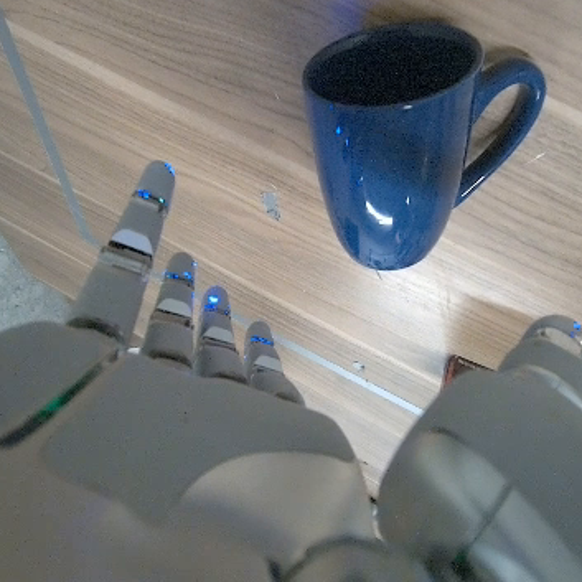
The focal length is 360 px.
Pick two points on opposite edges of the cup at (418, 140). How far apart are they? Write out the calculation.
Real size ≈ 11.5 cm
Endpoints: (316, 54), (475, 188)
Apparent size = √((475 − 316)² + (188 − 54)²) = 208 px
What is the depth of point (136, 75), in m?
0.293
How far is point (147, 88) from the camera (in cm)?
29.7
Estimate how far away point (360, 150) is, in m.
0.170
